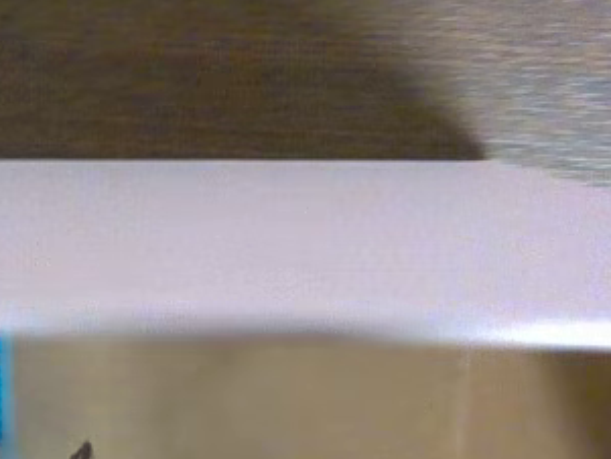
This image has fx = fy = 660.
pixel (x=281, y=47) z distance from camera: 14cm.
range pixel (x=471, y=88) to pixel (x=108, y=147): 8cm.
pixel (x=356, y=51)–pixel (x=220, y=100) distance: 3cm.
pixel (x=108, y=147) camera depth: 14cm.
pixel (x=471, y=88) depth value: 15cm.
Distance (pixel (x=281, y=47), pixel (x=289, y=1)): 1cm.
